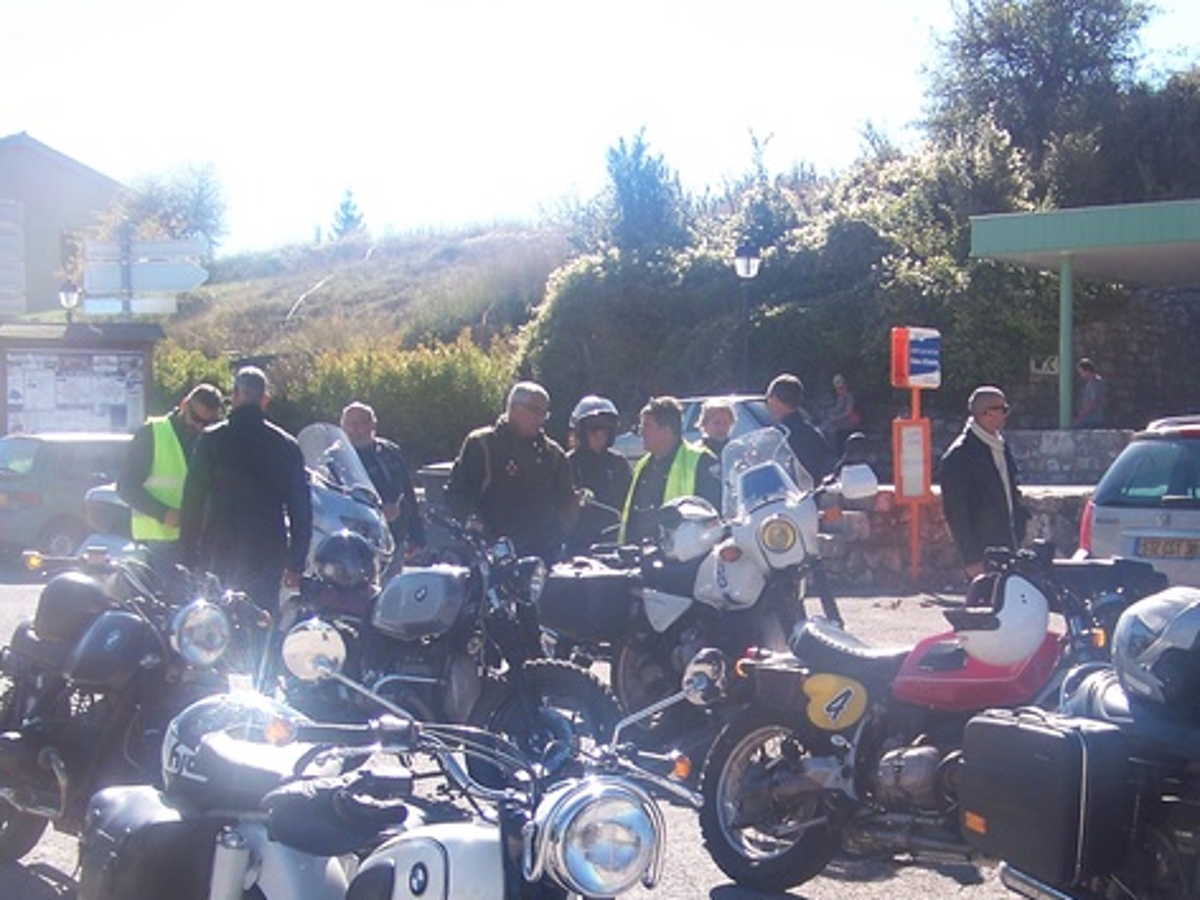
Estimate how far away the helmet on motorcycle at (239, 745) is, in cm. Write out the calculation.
Edge pixels: (163, 739), (296, 739)
Physical size ~ 32.2 cm
Apparent size = 296 - 163 = 133 px
Focal length ~ 2030 px
Depth = focal length * physical size / apparent size = 2030 * 32.2 / 133 = 491.5 cm
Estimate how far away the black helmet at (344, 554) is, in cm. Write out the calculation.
Edge pixels: (309, 563), (379, 563)
Physical size ~ 30.9 cm
Apparent size = 379 - 309 = 70 px
Depth = focal length * physical size / apparent size = 2030 * 30.9 / 70 = 896.1 cm
